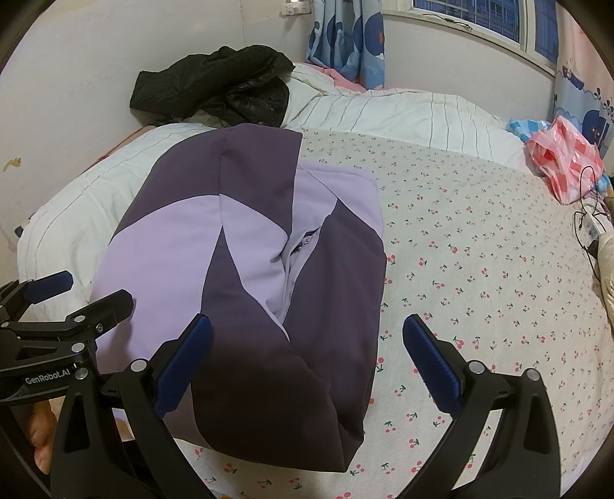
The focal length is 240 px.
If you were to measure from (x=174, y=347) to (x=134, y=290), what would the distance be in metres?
0.089

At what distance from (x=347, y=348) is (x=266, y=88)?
700 mm

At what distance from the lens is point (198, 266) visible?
141 mm

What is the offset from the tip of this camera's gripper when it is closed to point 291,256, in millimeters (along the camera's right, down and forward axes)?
(-13, -31, 61)

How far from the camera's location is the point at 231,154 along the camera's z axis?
0.609 feet

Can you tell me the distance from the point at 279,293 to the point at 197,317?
0.070 m

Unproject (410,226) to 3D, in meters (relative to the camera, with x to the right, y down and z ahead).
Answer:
(0.159, -0.037, 0.334)

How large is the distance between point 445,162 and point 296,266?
48.1 centimetres

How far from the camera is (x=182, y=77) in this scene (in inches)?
17.42

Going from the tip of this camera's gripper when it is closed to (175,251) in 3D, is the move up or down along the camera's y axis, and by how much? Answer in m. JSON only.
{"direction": "up", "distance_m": 0.035}

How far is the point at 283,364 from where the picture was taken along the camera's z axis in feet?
0.371

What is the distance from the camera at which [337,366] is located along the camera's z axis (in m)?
0.131

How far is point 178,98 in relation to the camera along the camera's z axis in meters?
0.471

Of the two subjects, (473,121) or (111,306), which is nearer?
(111,306)

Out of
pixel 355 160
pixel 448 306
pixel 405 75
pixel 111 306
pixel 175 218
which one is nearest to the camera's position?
pixel 111 306

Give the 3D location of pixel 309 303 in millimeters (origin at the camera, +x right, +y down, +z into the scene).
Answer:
(2, 37, 162)

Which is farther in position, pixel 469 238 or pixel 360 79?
pixel 360 79

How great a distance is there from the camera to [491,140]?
1.556ft

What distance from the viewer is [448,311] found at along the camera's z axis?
244mm

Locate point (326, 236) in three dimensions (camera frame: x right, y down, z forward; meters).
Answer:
(0.018, -0.012, 0.206)

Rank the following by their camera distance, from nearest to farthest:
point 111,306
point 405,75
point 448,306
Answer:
point 111,306, point 448,306, point 405,75

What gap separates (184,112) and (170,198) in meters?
0.560

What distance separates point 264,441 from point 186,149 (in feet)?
0.854

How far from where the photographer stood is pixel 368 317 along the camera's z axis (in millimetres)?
163

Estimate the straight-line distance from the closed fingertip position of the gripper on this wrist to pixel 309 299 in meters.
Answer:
0.036

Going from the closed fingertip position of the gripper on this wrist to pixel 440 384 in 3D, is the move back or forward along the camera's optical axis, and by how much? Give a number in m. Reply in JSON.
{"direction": "back", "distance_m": 0.064}

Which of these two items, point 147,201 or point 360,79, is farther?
point 360,79
